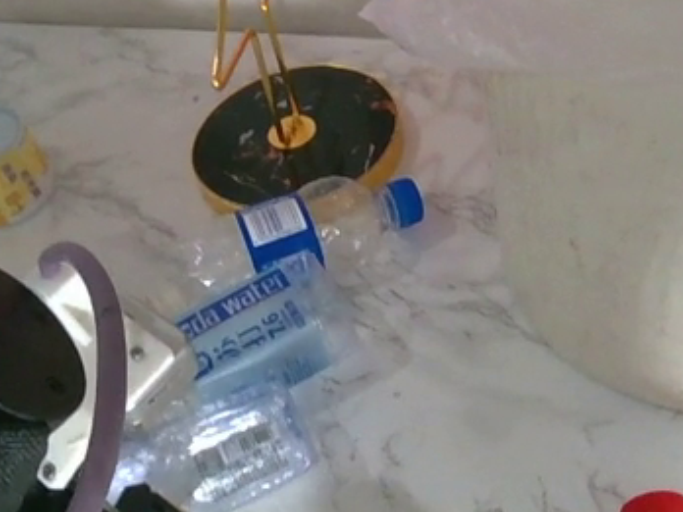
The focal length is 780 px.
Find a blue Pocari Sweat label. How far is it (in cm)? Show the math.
Pixel: (277, 230)
Edge pixels: (247, 248), (313, 227)
Apparent span = √((313 − 247)² + (248 − 227)²) = 69 px
True span ≈ 4.0 cm
Depth = focal length × true span / apparent span = 780 × 4.0 / 69 = 45.2 cm
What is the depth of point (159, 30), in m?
0.732
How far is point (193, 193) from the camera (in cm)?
57.7
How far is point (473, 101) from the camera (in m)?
0.558
